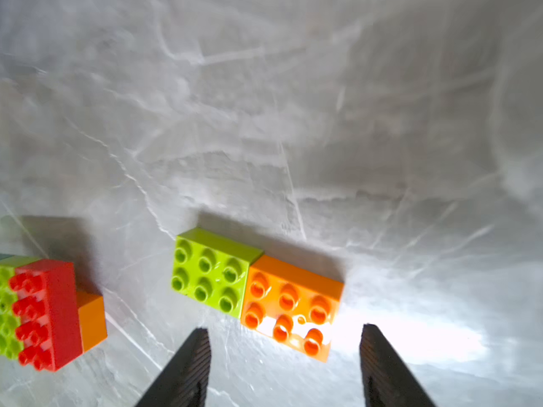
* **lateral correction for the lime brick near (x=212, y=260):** Left.
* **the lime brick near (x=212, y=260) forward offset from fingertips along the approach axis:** 5.8 centimetres.
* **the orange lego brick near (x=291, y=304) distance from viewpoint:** 14.2 centimetres.
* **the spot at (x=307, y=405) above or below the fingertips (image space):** Below.
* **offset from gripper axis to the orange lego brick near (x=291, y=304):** 0.7 centimetres to the right; 2.6 centimetres down.
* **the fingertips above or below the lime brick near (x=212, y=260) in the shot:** Below.
